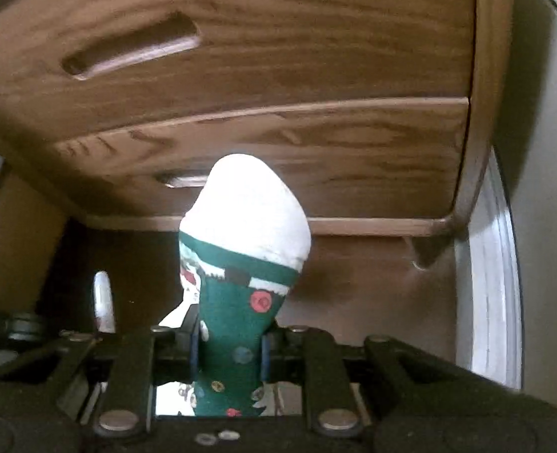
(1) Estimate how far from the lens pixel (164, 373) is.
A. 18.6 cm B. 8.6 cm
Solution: B
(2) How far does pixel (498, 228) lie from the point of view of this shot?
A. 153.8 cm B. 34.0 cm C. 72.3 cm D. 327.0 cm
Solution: B
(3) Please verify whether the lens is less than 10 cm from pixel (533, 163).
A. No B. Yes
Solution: A
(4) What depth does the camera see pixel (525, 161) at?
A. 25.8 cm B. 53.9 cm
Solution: A
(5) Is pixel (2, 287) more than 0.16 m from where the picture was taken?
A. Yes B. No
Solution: A
